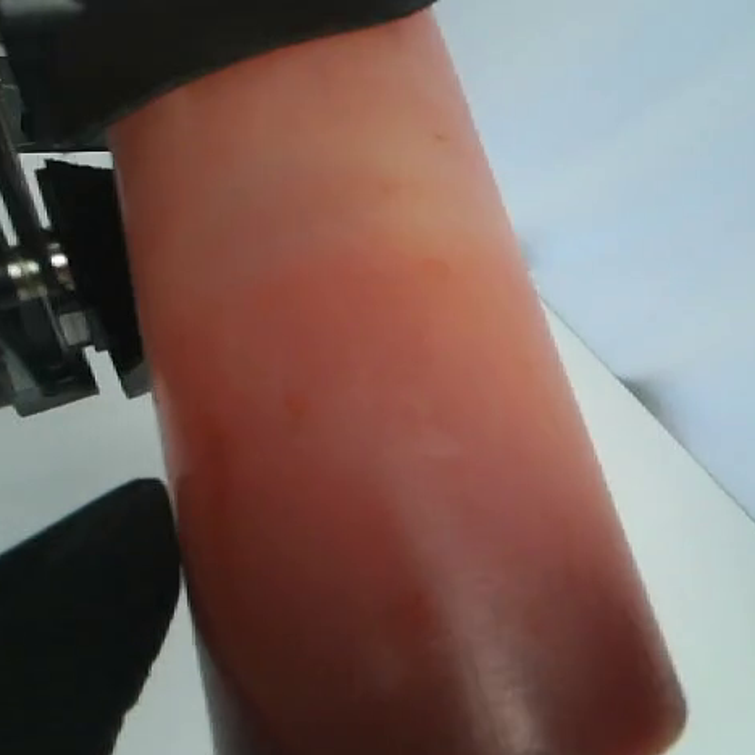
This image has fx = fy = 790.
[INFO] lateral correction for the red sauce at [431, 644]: 5 mm to the left
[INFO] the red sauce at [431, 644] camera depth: 89 mm
